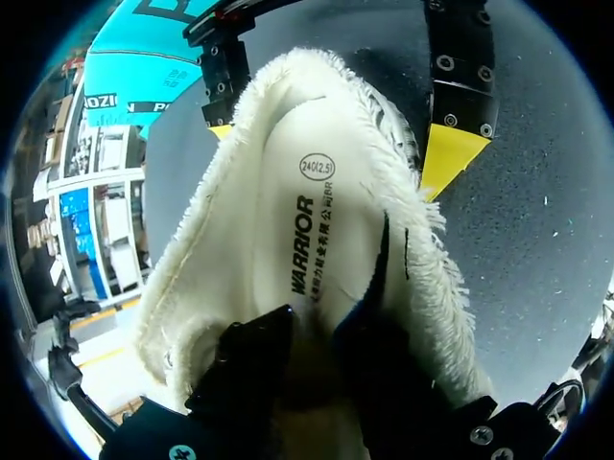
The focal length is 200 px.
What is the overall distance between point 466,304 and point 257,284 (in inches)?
4.25

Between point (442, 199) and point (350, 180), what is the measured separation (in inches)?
1.70

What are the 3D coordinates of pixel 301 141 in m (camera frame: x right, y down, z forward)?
(-0.005, -0.041, 0.081)

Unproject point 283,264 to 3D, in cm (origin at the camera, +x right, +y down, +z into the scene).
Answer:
(-1.4, 1.3, 9.4)

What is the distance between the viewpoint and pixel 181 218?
21.0 cm

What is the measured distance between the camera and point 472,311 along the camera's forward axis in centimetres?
7.4

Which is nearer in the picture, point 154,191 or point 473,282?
point 473,282

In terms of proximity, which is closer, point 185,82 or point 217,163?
point 217,163

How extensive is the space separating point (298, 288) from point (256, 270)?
2.3 centimetres

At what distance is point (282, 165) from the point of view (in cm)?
8.6

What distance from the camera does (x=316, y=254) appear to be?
9.0 cm

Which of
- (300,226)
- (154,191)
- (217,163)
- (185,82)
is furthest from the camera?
(154,191)

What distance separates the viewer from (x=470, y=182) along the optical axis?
2.64 inches

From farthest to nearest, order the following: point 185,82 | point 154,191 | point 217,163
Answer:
point 154,191, point 185,82, point 217,163

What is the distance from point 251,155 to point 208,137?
0.117 meters

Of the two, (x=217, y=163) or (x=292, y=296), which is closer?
(x=217, y=163)

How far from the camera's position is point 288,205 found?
0.089 meters

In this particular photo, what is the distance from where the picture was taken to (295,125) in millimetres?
80

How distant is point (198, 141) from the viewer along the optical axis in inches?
6.55

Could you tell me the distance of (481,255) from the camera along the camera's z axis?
69 millimetres

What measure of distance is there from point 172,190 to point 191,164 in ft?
0.236

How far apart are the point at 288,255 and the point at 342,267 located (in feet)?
0.084

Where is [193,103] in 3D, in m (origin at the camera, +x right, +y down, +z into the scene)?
(-0.138, -0.152, 0.167)
